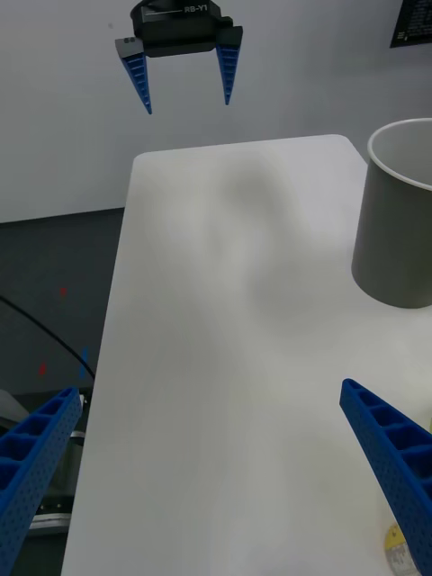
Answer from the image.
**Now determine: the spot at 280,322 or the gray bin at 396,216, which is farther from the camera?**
the spot at 280,322

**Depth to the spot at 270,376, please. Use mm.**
approx. 508 millimeters

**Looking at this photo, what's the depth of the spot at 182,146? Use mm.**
approx. 1862 millimeters

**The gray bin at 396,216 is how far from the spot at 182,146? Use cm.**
approx. 160.0 centimeters

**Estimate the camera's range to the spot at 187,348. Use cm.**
approx. 54.7 centimeters

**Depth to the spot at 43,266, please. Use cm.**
approx. 190.9 centimeters

